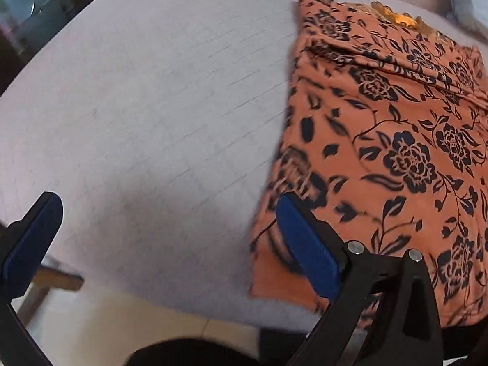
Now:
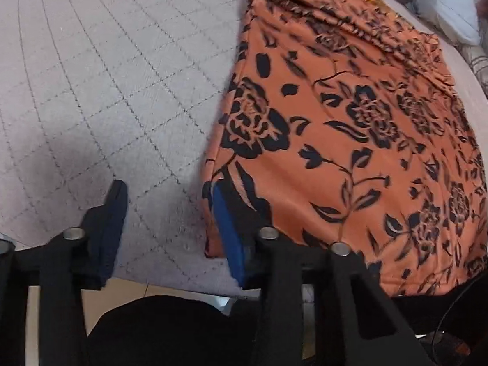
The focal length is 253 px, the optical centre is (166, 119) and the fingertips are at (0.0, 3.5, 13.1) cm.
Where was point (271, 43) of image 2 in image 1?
[315, 105]
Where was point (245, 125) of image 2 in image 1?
[289, 189]
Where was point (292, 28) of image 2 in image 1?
[336, 81]
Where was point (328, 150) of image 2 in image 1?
[363, 204]
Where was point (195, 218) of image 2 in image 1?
[244, 267]
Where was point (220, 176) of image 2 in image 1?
[264, 236]
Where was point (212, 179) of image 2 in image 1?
[258, 238]
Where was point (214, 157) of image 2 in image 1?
[261, 219]
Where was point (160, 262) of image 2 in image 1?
[216, 300]
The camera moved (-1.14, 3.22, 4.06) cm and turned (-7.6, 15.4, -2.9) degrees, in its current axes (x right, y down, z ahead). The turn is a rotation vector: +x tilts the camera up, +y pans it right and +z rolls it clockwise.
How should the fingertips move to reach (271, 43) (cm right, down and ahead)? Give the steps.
Match in image 1: (315, 105)
Lens distortion: too large to triangulate
Depth by eye ≈ 23.1 cm
Right of the camera ≈ 10.5 cm
Down from the camera ≈ -7.7 cm
Offset = (right, down, depth) − fingertips = (10.5, -7.7, 23.1) − (0.0, 3.5, 13.1) = (10.5, -11.2, 10.0) cm
Between the fingers? no
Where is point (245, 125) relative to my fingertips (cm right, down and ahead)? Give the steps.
Match in image 1: (289, 189)
Lens distortion: too large to triangulate
Depth by eye ≈ 17.9 cm
Right of the camera ≈ 5.8 cm
Down from the camera ≈ 0.4 cm
Offset = (right, down, depth) − fingertips = (5.8, 0.4, 17.9) − (0.0, 3.5, 13.1) = (5.8, -3.1, 4.8) cm
Between the fingers? no
